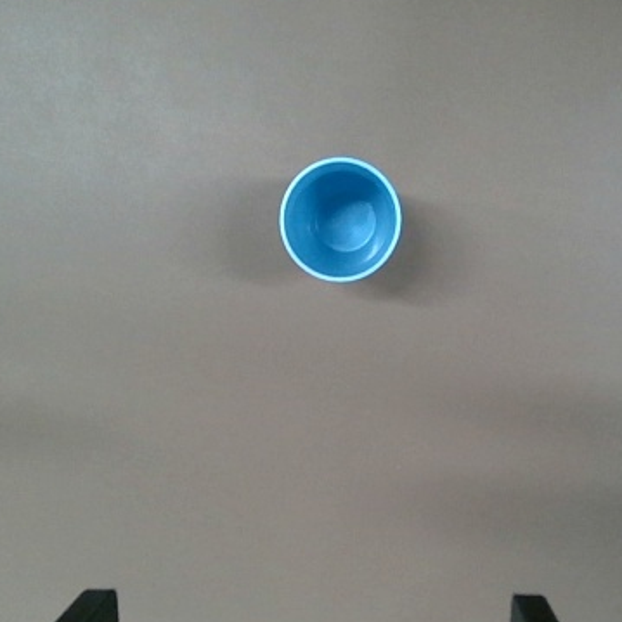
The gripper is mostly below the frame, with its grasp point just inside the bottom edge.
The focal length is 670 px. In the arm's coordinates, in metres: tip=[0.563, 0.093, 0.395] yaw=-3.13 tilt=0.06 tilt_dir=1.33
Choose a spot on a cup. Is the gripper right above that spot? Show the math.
Cup: at (338, 210)
Going straight down, the gripper lands at: (354, 352)
Error right in the picture: about -0.010 m
Error up in the picture: about 0.115 m
Picture right, in the arm's axes = (cos(yaw), sin(yaw)) = (cos(-3.13), sin(-3.13)) = (-1.000, -0.012)
Picture up, in the arm's axes = (-sin(yaw), cos(yaw)) = (0.012, -1.000)
Move = error right * picture right + error up * picture up = -0.010 * (-1.000, -0.012) + 0.115 * (0.012, -1.000) = (0.011, -0.115) m
New position = tip + move = (0.563, 0.093) + (0.011, -0.115) = (0.574, -0.022) m
Length of the move = sqrt(0.011^2 + (-0.115)^2) = 0.116 m
Lined up (within 0.02 m)? 0.116 >= 0.02, so no
